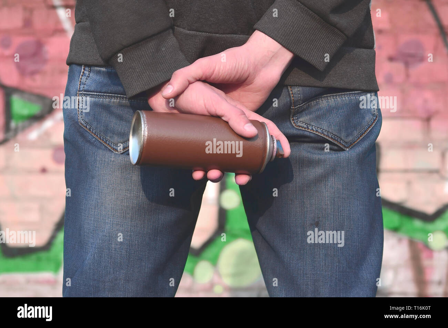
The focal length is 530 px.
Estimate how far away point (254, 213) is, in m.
0.730
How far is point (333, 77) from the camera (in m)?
0.696
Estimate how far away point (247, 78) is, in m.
0.658
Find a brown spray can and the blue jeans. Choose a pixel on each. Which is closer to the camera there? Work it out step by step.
Brown spray can: at (199, 144), depth ≈ 60.5 cm
Blue jeans: at (278, 201), depth ≈ 70.0 cm
Comparison: 60.5 < 70.0
Closer to the camera: brown spray can
